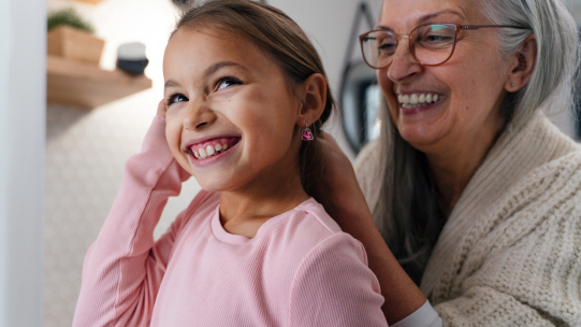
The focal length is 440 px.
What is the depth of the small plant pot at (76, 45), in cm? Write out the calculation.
Edges: (47, 37), (102, 50)
Real size ~ 10.5 cm
Size in pixels = sqrt((102 - 47)**2 + (50 - 37)**2) = 57 px
Depth = focal length * real size / size in pixels = 440 * 10.5 / 57 = 81.1 cm
